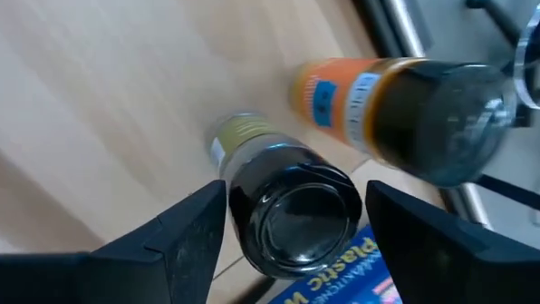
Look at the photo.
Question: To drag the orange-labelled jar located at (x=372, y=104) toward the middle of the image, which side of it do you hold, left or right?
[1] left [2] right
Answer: [1]

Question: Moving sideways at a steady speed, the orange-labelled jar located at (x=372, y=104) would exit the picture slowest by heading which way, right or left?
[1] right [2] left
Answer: [2]

